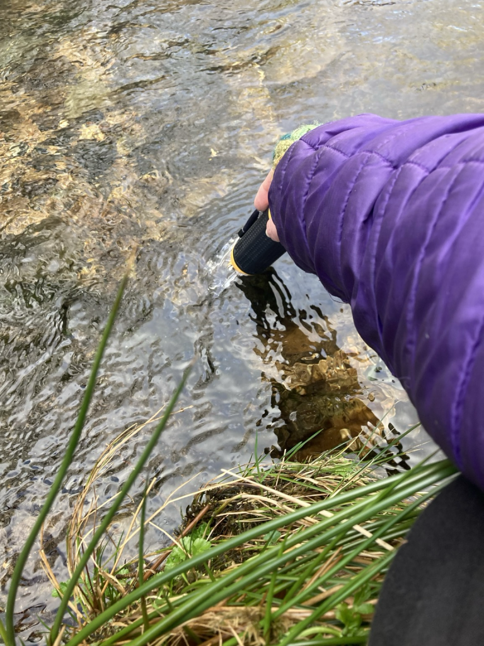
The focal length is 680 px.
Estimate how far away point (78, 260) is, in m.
1.016
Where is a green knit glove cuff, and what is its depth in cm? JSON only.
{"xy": [290, 141], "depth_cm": 79.4}
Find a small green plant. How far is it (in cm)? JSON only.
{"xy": [188, 547], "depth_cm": 66.4}
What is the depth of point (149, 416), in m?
0.880
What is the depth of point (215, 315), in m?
0.984
